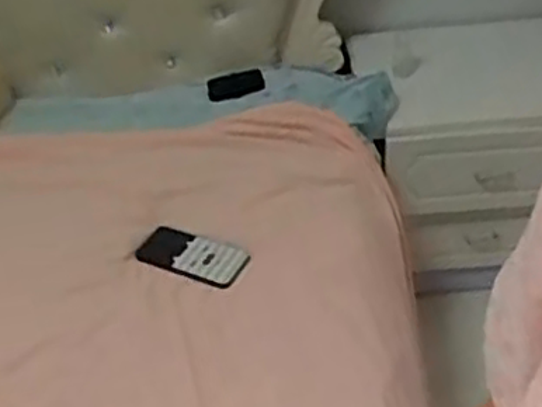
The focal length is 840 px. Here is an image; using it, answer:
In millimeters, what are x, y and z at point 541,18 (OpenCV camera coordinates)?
(527, -360, 1613)

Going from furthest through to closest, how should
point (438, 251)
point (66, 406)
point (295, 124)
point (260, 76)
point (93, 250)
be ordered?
point (438, 251) → point (260, 76) → point (295, 124) → point (93, 250) → point (66, 406)

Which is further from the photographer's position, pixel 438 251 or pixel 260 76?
pixel 438 251

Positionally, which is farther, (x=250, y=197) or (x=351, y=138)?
(x=351, y=138)

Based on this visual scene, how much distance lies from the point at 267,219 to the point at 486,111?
0.663m

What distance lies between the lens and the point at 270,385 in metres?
1.012

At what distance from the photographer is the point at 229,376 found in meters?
1.023

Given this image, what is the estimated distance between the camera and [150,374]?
1028 mm

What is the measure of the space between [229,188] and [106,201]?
17.6 cm

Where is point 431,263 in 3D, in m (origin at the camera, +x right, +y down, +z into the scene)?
(0.312, 0.116, 1.626)

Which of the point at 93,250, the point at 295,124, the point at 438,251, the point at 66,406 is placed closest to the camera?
the point at 66,406

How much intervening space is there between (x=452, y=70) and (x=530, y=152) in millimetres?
241

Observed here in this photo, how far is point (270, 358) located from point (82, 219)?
345 mm

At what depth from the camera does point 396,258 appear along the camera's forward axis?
3.714 ft

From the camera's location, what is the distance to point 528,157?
1.465 m

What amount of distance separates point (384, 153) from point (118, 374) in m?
0.608

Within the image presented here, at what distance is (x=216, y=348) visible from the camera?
41.49 inches

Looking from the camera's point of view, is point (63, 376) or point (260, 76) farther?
point (260, 76)

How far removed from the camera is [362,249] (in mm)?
1148

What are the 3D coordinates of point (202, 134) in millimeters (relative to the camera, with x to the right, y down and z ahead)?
(-108, -111, 1341)

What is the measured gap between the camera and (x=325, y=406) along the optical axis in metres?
0.980

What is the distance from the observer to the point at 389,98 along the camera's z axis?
140.7cm

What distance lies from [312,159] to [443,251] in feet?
1.473
